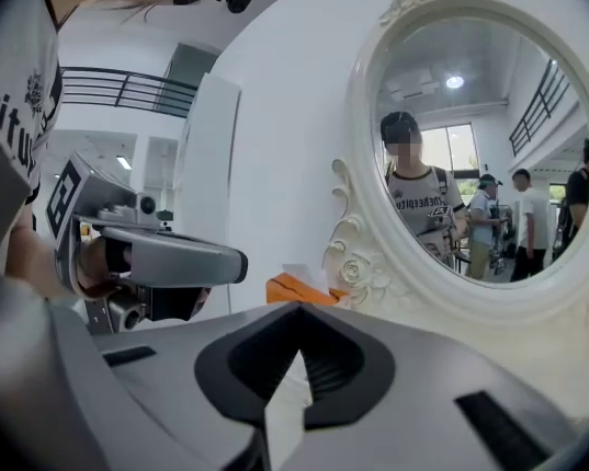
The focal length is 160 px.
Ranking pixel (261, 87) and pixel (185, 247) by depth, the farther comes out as pixel (261, 87).
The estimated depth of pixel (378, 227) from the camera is 25.5 centimetres.
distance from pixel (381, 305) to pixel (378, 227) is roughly 14.0 centimetres
